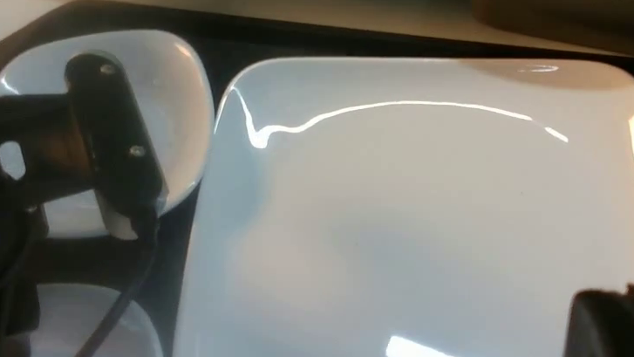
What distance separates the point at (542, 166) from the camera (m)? roughly 0.414 m
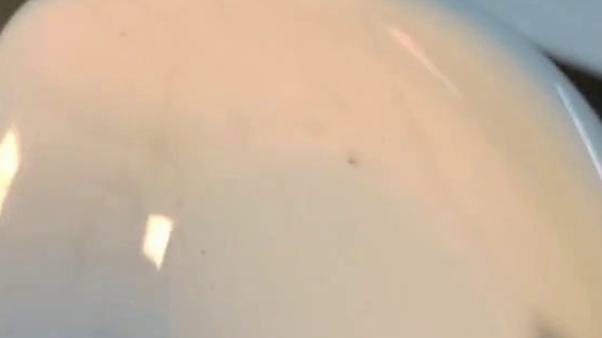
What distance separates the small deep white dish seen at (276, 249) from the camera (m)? roughly 0.144 m
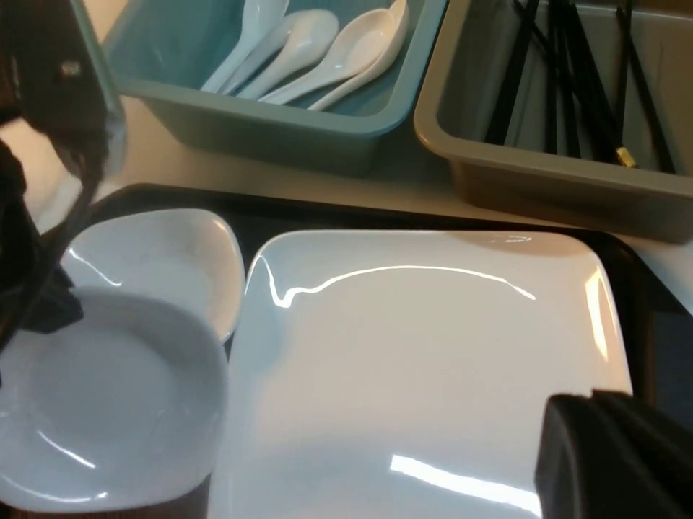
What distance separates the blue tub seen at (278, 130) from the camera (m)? roughly 0.455 m
